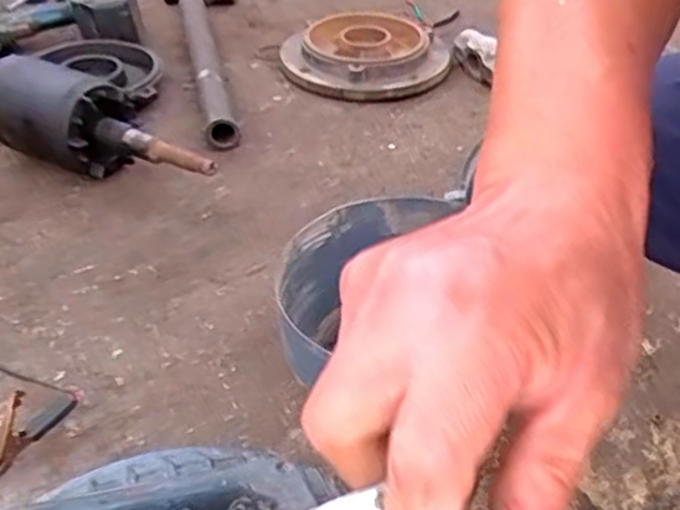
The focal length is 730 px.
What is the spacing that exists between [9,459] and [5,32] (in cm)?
78.0

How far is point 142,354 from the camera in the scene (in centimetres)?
66.9

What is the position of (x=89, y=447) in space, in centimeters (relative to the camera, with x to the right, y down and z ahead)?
(-19.4, 15.4, 59.0)

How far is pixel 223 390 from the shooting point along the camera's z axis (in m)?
0.631

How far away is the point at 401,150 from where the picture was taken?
934mm

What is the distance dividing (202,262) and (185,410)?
20.5cm

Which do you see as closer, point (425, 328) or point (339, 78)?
point (425, 328)

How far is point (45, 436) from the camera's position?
1.975ft

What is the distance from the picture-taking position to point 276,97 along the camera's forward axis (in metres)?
1.052

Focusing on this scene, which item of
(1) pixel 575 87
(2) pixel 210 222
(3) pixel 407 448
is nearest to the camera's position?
(3) pixel 407 448

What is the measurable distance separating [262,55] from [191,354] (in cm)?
60.9

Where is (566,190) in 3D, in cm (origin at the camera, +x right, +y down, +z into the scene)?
(7.3, -2.0, 23.1)

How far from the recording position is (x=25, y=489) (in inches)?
22.01

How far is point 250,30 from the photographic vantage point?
124.0cm

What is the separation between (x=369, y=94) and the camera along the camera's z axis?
1.015m

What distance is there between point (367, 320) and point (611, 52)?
13.7 cm

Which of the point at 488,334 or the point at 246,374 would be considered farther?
the point at 246,374

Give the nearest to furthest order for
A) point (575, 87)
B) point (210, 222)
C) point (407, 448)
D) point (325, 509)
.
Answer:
point (407, 448) → point (325, 509) → point (575, 87) → point (210, 222)

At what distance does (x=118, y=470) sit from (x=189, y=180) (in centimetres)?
59.0

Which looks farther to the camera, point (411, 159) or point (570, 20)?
point (411, 159)

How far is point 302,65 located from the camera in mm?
1081

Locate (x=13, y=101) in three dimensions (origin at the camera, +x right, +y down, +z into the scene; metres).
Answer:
(-0.353, -0.162, 0.888)

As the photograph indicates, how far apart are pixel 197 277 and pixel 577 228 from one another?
0.590 meters
